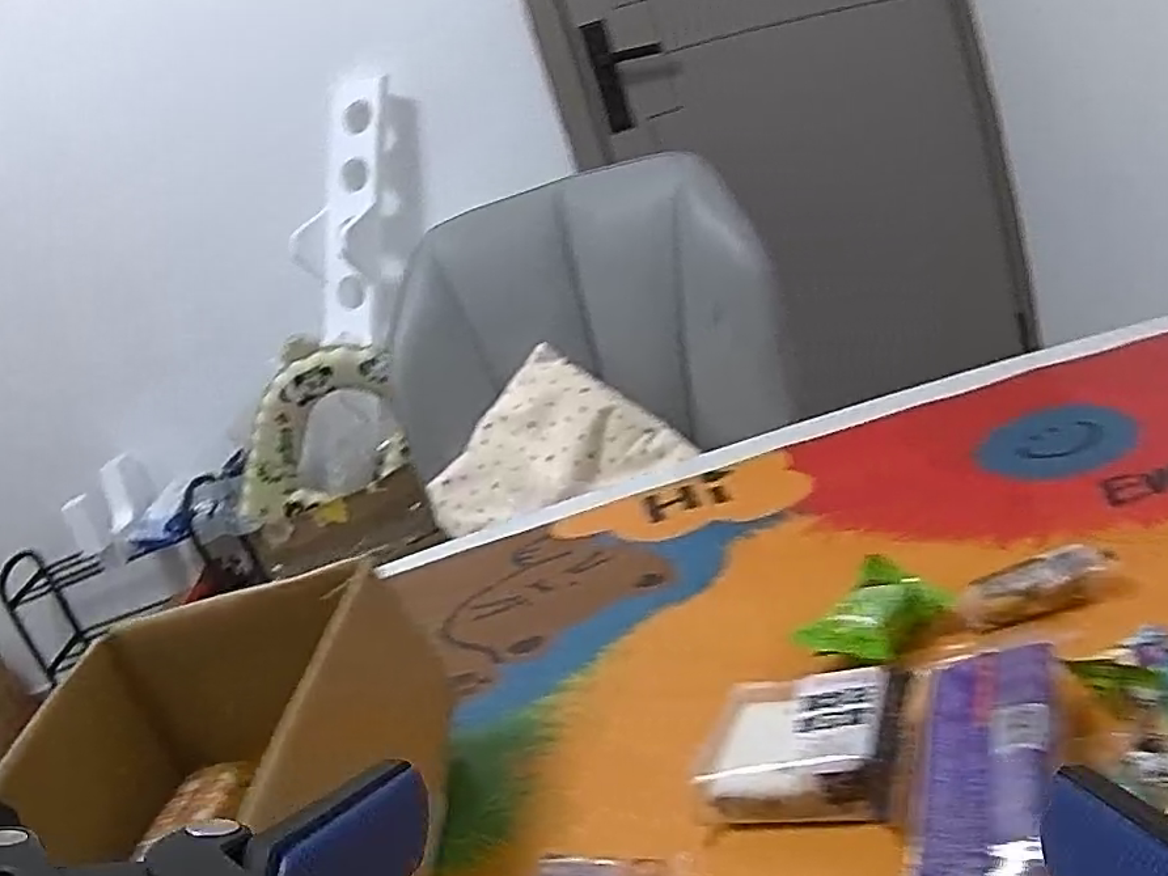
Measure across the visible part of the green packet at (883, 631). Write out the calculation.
True size ≈ 3.4 cm
Opposite edges: (847, 594), (905, 654)
Apparent size = √((905 − 847)² + (654 − 594)²) = 83 px
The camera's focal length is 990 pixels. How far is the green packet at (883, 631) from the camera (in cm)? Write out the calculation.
Depth = focal length × true size ÷ apparent size = 990 × 3.4 ÷ 83 = 40.6 cm
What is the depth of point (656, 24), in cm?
175.5
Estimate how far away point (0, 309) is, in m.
1.778
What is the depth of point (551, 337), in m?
1.141
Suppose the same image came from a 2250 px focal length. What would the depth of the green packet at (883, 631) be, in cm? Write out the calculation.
Depth = focal length × true size ÷ apparent size = 2250 × 3.4 ÷ 83 = 92.2 cm
